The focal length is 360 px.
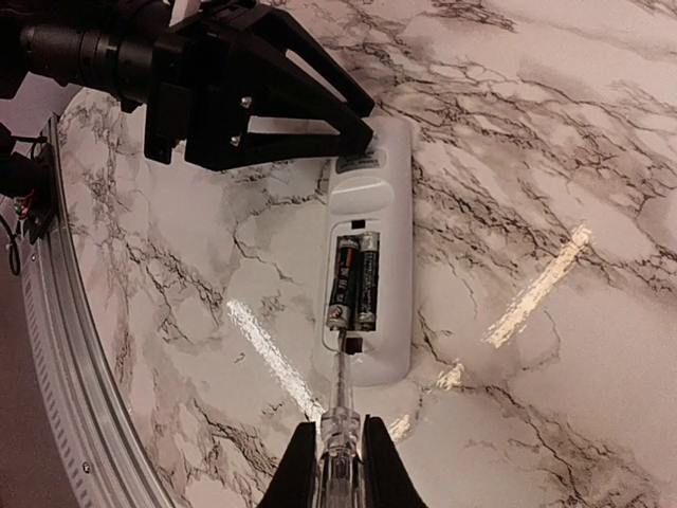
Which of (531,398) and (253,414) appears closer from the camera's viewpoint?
(531,398)

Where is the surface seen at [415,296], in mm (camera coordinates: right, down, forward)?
(41, 22, 171)

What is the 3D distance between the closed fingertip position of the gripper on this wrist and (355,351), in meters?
0.057

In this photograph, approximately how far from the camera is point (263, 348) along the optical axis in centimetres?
19.4

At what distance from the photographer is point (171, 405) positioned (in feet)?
0.682

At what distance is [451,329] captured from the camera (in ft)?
0.524

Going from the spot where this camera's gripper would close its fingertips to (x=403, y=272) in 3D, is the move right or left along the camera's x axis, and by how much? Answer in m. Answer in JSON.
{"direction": "right", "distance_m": 0.030}

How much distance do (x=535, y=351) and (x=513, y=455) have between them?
0.157ft

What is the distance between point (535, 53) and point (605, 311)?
160 millimetres

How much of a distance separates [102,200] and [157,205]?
10.1 centimetres

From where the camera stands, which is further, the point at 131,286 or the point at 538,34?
the point at 131,286

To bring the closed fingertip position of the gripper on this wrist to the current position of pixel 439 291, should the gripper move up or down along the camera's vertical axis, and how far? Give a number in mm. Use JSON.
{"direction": "up", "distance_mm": 32}

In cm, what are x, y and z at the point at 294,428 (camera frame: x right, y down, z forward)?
(-1.9, 9.2, 17.4)

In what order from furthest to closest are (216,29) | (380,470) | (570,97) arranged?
(570,97) → (216,29) → (380,470)

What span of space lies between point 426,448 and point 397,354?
0.161ft

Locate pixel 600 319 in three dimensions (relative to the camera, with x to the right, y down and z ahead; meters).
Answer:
(0.122, 0.031, 0.132)

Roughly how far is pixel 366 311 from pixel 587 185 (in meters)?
0.128

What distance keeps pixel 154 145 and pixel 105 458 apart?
0.803 feet

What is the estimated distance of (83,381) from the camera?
25.2 centimetres

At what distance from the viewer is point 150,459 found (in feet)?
0.664

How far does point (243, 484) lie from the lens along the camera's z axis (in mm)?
173

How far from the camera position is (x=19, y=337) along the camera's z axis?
12.94 inches

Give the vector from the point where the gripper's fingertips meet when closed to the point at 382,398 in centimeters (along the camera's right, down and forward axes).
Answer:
(2.2, 1.8, 6.8)

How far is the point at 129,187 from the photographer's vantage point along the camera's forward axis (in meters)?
0.298

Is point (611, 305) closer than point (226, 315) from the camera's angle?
Yes

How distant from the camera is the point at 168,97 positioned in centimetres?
13.0

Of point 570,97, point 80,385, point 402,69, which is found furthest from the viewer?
point 80,385
